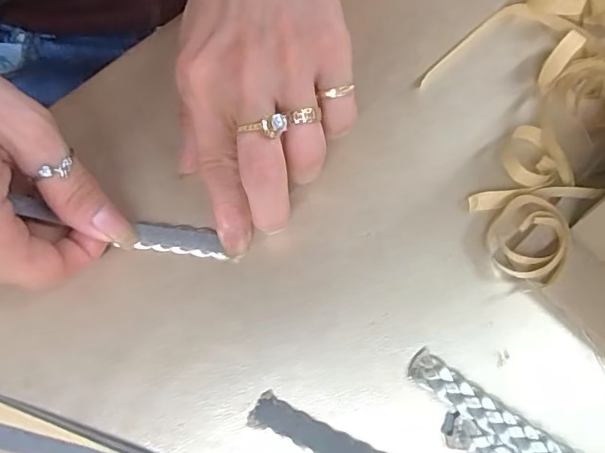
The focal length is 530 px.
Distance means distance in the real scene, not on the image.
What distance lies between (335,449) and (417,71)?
17.8 cm

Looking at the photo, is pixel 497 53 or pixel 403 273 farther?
pixel 497 53

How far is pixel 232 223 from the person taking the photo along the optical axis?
235 mm

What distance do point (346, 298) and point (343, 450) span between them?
0.201 ft

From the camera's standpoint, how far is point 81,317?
242mm

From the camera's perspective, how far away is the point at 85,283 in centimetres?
24.7

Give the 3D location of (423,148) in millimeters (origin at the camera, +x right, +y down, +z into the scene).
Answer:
(59, -38, 251)

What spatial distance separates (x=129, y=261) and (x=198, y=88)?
8.9 centimetres

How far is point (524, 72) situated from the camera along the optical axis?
0.257 m

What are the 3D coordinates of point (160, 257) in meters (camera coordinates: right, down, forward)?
(-0.065, 0.013, 0.248)

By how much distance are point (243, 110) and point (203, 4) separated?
0.050 metres

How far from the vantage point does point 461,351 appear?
0.226 metres

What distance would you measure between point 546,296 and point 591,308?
0.71 inches

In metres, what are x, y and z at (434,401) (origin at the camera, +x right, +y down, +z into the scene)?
(0.055, 0.071, 0.220)

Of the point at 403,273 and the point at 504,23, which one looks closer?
the point at 403,273

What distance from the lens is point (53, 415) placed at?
22.9 cm

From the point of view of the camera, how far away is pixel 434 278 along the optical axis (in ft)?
0.771

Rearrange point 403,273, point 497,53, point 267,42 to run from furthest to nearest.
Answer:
1. point 497,53
2. point 403,273
3. point 267,42

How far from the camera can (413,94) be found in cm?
25.8

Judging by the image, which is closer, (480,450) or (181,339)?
(480,450)

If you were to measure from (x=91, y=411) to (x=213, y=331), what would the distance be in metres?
0.059

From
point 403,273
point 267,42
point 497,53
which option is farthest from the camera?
point 497,53

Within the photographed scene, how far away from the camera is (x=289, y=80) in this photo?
0.680 feet
